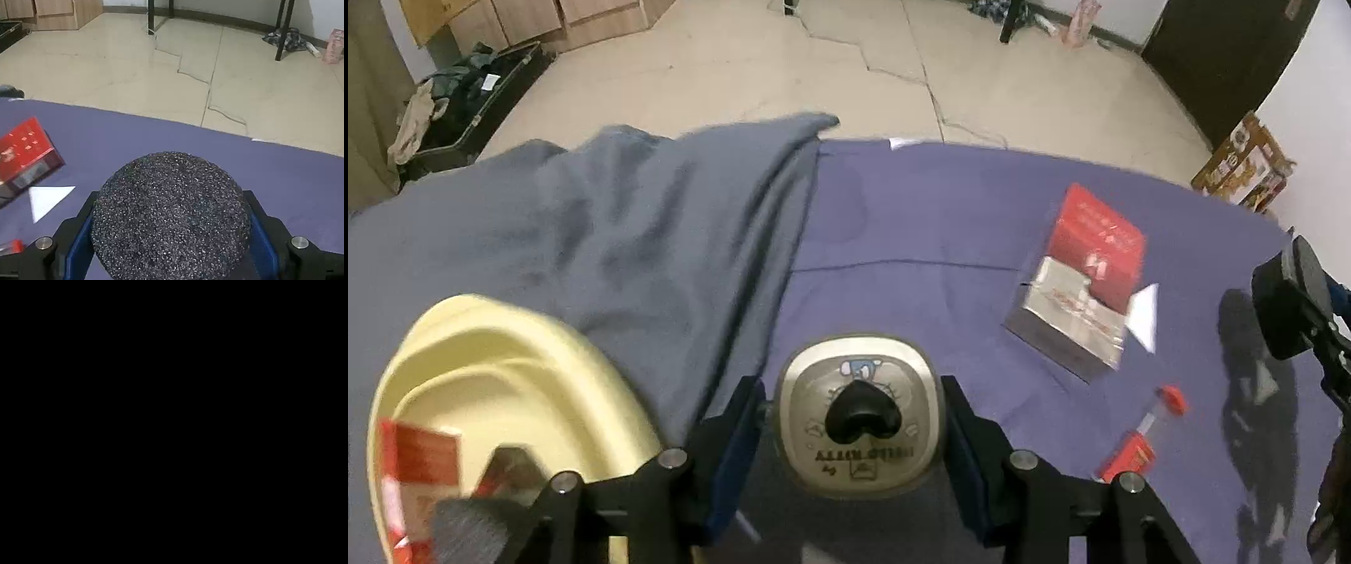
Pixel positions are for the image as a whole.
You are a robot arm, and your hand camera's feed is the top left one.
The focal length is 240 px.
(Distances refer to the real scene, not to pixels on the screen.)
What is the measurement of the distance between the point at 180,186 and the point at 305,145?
37.18 inches

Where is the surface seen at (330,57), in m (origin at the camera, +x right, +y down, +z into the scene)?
(1.097, -0.555, 1.345)

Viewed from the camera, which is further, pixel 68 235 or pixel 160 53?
pixel 160 53

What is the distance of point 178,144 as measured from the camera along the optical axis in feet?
0.78

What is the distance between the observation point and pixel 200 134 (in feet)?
0.82

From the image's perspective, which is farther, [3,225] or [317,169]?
[317,169]

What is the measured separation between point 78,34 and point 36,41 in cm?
33.0

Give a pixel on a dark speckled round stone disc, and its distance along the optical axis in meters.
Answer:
[171, 227], 0.086 meters

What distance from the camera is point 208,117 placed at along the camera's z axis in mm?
959

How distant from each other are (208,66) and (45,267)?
1252 mm

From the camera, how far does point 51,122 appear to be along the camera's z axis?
0.833 feet

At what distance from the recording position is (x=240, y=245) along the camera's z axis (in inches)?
3.26

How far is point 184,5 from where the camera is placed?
161.6 cm

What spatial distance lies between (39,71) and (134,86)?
1.935ft

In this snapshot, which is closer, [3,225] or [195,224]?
[195,224]

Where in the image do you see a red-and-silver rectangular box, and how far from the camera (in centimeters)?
(15,164), 18.9 centimeters

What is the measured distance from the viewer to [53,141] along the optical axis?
23.5cm

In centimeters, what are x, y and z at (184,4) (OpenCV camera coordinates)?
(9.7, -100.5, 160.6)

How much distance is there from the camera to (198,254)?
0.263 ft
